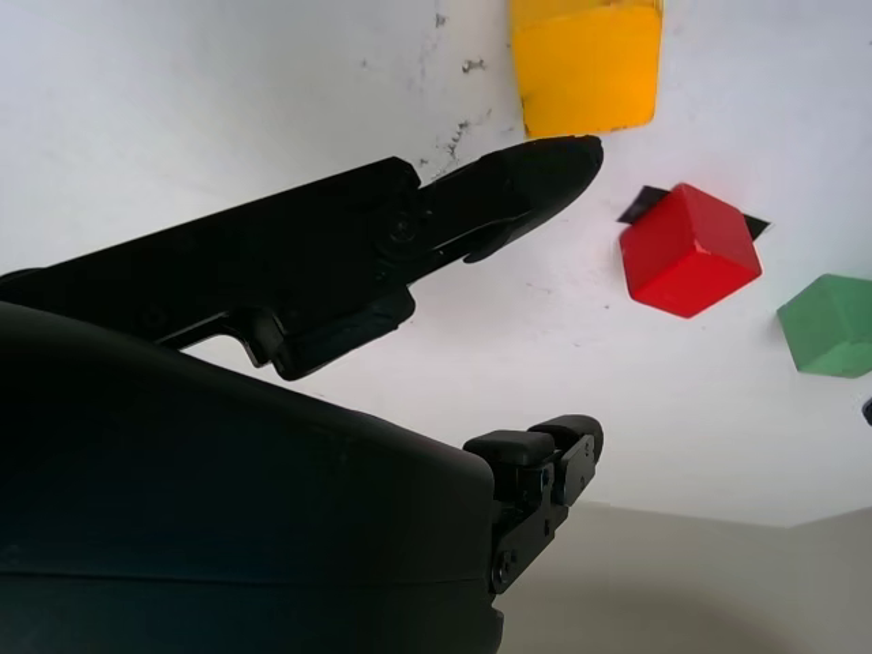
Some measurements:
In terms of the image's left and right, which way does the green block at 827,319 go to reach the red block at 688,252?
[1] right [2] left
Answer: [2]
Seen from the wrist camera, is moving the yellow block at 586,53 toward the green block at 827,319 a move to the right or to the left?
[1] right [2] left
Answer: [1]
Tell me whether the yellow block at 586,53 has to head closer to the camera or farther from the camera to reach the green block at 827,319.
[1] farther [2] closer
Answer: [1]
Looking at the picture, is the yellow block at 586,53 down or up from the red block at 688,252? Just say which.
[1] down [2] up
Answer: [2]
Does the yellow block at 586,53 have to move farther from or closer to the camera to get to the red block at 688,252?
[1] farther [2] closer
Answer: [1]
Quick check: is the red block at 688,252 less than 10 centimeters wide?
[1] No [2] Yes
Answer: [2]
